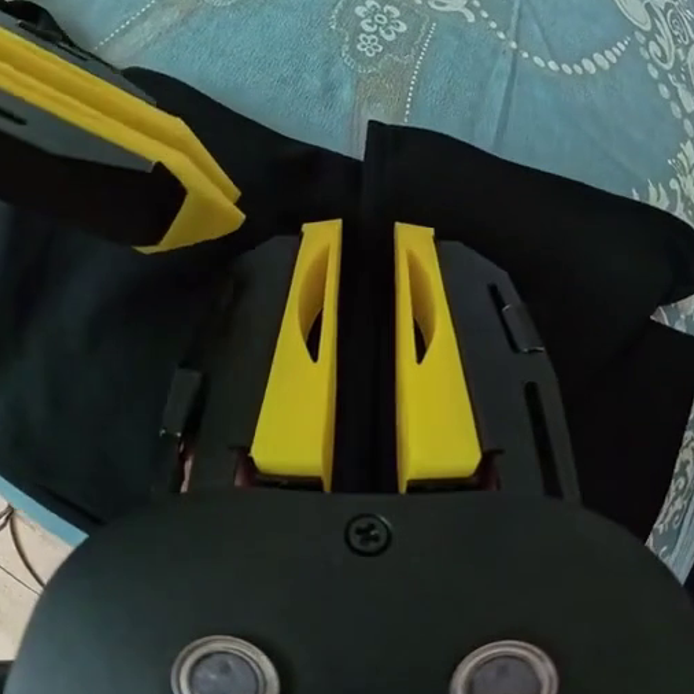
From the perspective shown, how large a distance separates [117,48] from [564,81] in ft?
1.240

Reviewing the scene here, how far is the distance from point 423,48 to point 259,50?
0.415 feet

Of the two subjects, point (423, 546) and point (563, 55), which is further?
point (563, 55)

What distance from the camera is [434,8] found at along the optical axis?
0.742 ft

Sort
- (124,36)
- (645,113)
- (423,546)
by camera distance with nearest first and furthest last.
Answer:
1. (423,546)
2. (124,36)
3. (645,113)

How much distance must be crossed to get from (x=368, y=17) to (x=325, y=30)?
0.039 meters

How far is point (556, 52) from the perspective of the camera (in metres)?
0.246

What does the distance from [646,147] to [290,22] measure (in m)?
0.353

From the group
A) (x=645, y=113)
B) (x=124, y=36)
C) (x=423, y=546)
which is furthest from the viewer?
(x=645, y=113)

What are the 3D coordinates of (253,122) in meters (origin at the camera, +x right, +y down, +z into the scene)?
(-0.061, -0.133, 0.204)

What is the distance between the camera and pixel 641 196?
0.268 metres

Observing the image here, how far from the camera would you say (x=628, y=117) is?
0.263 metres

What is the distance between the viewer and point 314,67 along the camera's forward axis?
217 mm

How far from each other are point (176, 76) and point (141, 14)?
0.243 feet

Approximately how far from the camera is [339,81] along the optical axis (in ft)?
0.725

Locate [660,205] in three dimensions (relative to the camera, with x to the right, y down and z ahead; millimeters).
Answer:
(301, -115, 273)

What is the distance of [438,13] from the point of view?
0.227 metres

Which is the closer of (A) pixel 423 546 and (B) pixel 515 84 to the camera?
(A) pixel 423 546

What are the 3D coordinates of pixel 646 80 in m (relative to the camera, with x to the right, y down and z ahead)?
(0.332, -0.266, 0.265)

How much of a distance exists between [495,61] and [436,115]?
8.8cm

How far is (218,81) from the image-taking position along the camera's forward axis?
0.686 ft

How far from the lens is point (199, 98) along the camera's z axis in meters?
0.195
